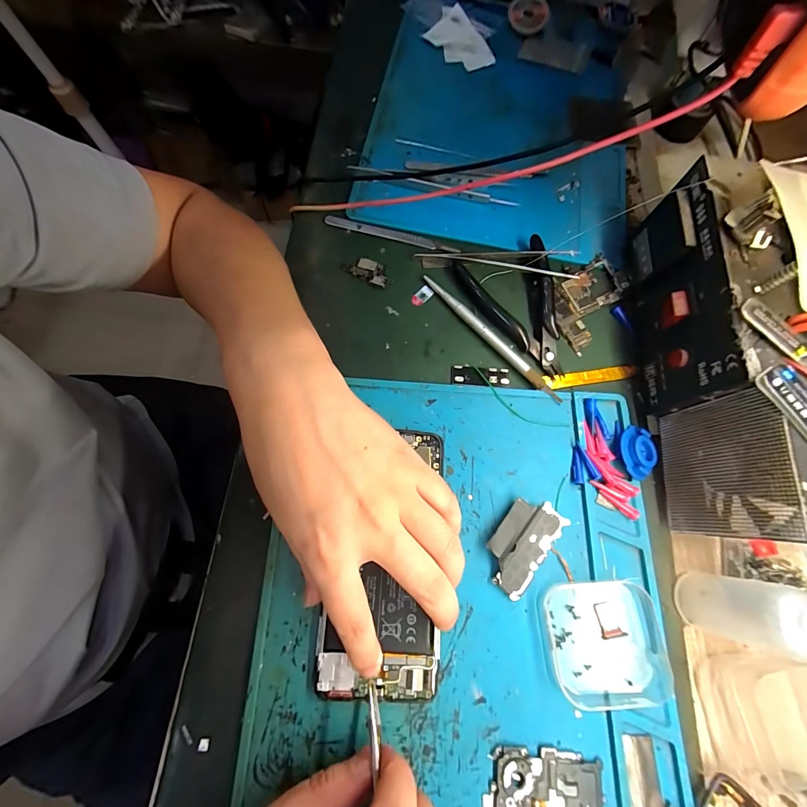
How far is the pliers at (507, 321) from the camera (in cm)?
27.9
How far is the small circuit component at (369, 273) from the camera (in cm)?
29.4
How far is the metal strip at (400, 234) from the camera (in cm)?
30.6
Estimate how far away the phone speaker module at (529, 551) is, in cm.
23.2
